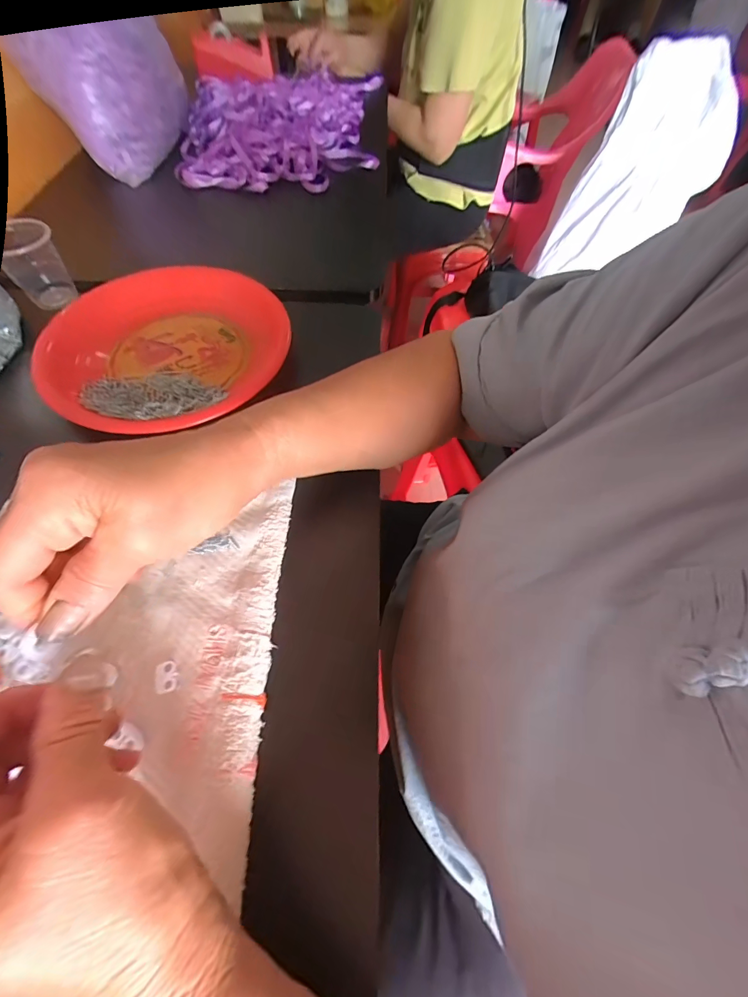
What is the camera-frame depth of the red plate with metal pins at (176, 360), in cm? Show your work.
Opposite edges: (33, 383), (289, 318)
Real span parallel to the image plane ≈ 26.5 cm
Apparent span = √((289 - 33)² + (383 - 318)²) = 264 px
Focal length ≈ 390 px
Depth = focal length · real span / apparent span = 390 · 26.5 / 264 = 39.1 cm
